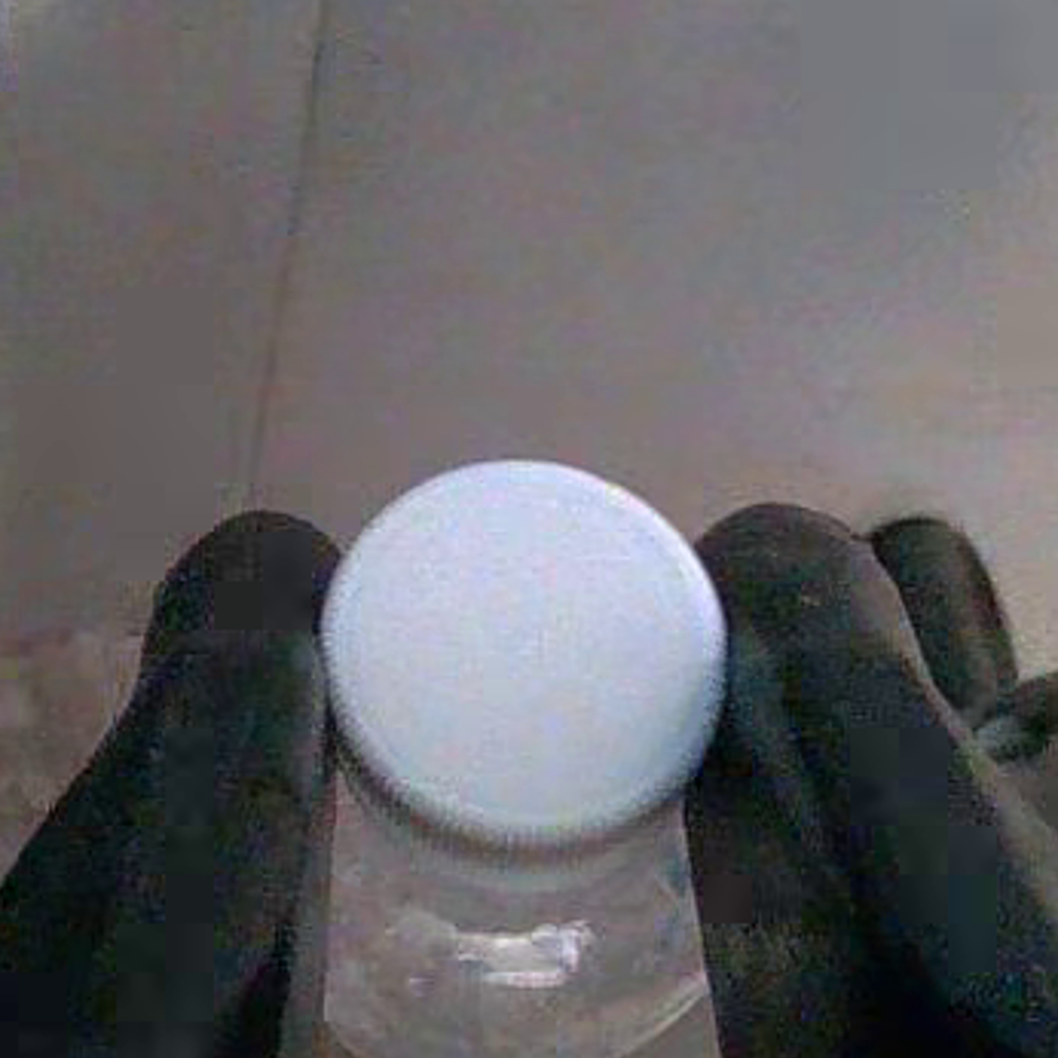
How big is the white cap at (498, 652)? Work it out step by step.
Physical size ≈ 2.7 cm
Opposite edges: (325, 652), (723, 652)
Apparent size = 723 − 325 = 398 px
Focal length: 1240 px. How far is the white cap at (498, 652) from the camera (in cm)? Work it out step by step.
Distance = focal length × physical size / apparent size = 1240 × 2.7 / 398 = 8.4 cm
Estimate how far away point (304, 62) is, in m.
0.670
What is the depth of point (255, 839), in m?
0.065
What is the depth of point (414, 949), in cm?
10.4
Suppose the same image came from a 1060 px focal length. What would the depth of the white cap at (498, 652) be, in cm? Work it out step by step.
Distance = focal length × physical size / apparent size = 1060 × 2.7 / 398 = 7.2 cm
